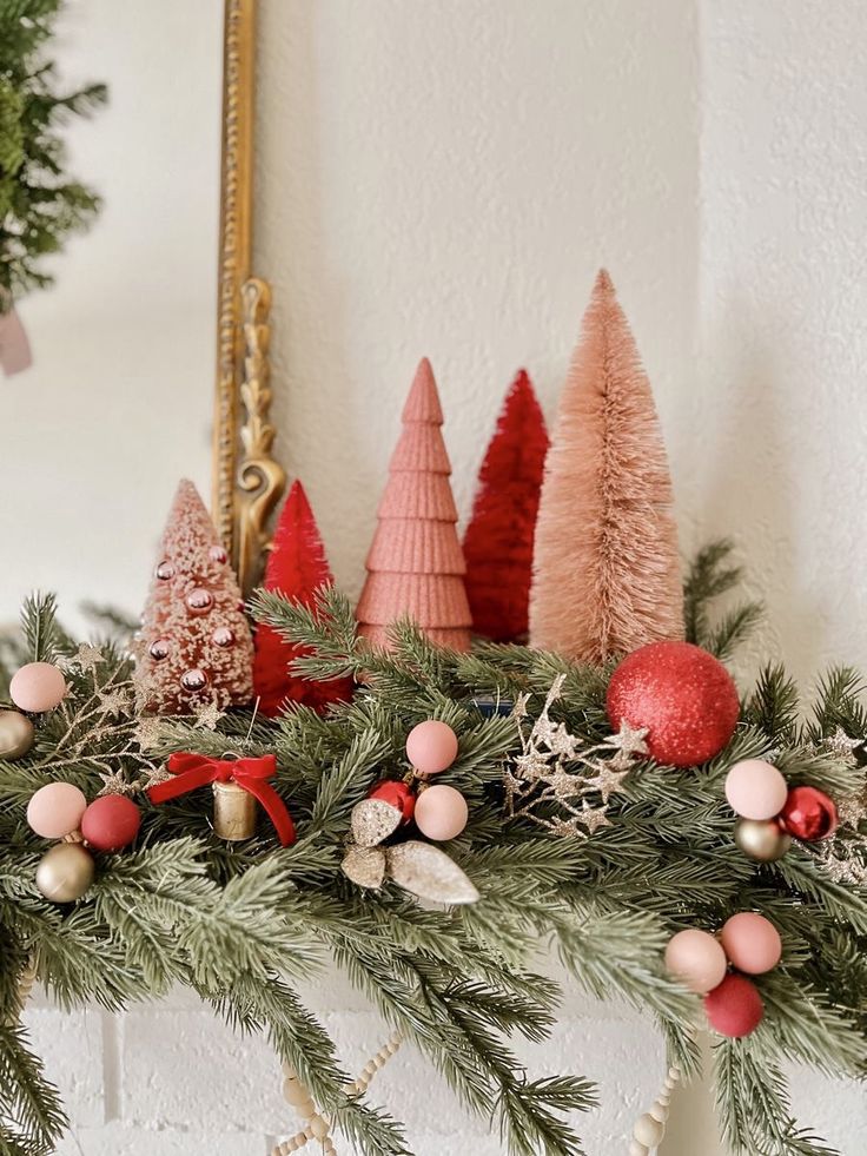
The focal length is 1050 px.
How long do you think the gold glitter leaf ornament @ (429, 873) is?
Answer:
0.057 m.
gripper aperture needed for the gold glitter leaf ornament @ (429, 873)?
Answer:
Somewhere near 0.029 m.
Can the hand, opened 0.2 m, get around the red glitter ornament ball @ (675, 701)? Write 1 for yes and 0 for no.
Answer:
1
